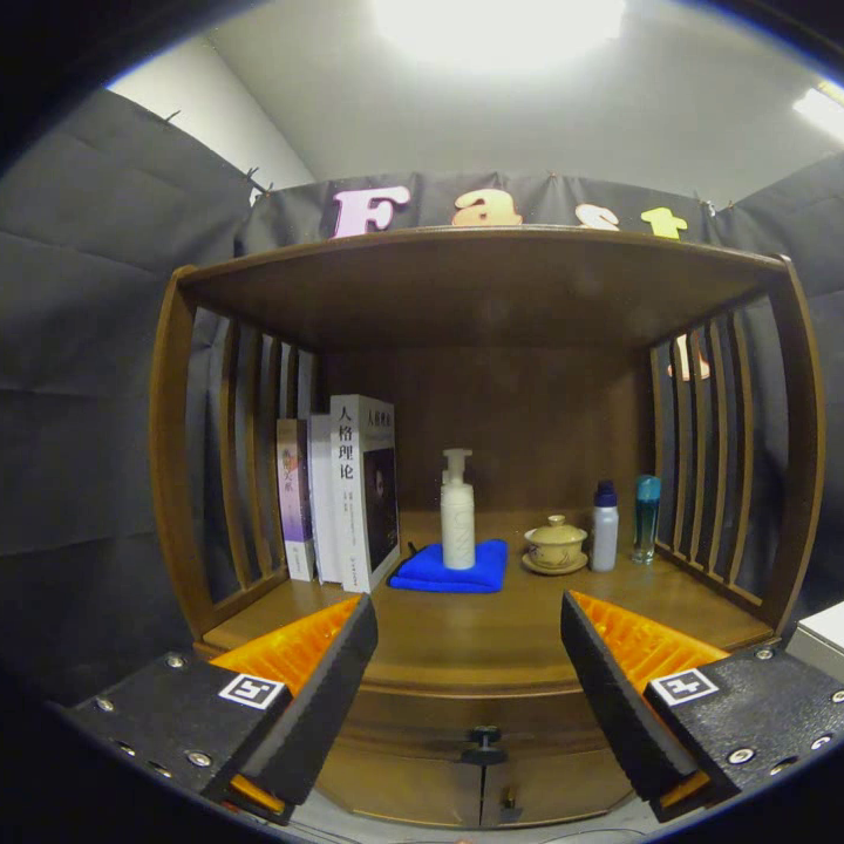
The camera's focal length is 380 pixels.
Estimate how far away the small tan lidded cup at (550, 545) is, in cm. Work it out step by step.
Physical size ≈ 7.5 cm
Edge pixels: (525, 545), (583, 545)
Size in pixels = 583 - 525 = 58 px
Distance = focal length · physical size / size in pixels = 380 · 7.5 / 58 = 49.1 cm
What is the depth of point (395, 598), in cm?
40.4
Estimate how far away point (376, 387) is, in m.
0.587
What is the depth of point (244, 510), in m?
0.387
